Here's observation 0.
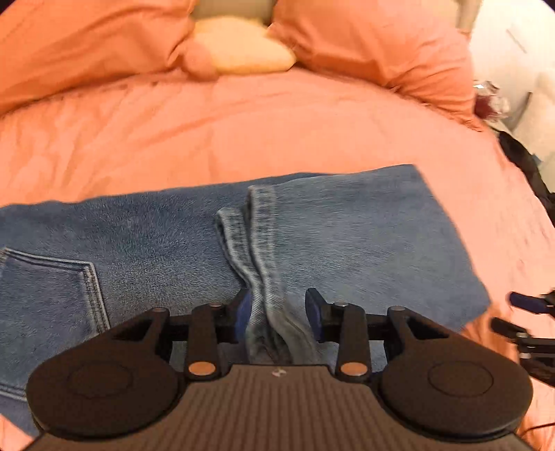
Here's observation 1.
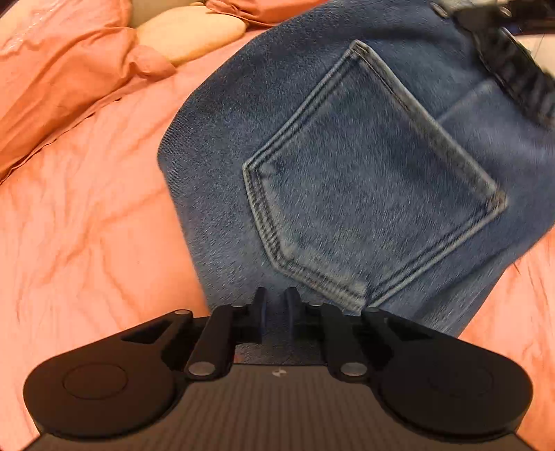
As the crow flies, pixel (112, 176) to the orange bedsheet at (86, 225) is 0.07 m.
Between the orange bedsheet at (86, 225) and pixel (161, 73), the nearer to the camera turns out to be the orange bedsheet at (86, 225).
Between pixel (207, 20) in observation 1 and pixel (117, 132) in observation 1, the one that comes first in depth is pixel (117, 132) in observation 1.
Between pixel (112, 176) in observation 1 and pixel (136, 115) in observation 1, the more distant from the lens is pixel (136, 115) in observation 1.
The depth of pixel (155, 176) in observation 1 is 0.25 m.
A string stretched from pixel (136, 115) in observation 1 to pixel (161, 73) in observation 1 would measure 0.10 m.
